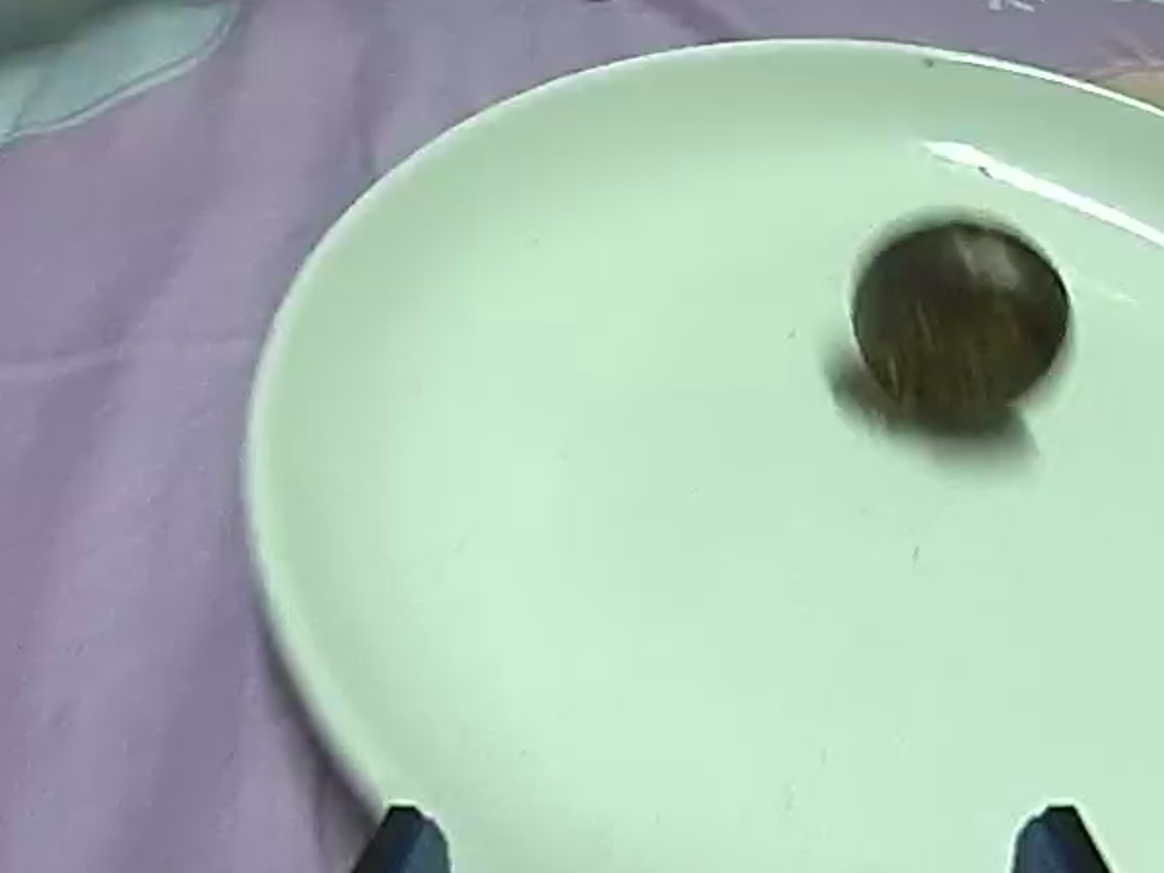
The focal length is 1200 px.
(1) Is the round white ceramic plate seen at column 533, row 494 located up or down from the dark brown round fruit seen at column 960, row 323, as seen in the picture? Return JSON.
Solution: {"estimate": "down"}
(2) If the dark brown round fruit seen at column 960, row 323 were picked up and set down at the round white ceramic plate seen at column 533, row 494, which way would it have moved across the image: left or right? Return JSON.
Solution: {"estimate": "left"}
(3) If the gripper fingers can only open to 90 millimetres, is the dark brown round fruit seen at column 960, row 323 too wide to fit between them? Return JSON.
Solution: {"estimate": false}
